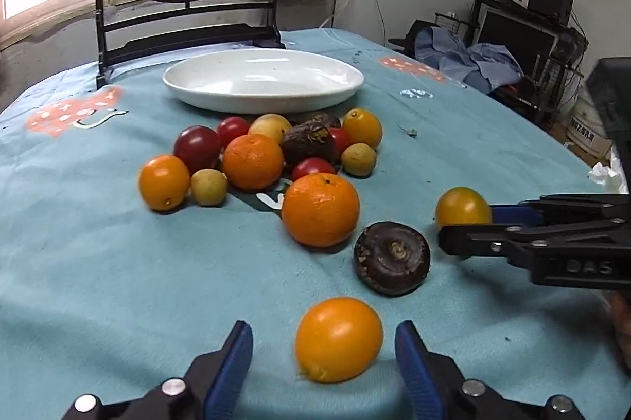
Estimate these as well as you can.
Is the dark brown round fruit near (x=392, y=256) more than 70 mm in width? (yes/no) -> No.
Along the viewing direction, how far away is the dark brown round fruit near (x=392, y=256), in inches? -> 6.5
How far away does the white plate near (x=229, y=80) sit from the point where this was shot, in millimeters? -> 385
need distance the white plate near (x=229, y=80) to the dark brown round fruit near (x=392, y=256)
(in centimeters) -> 36.2
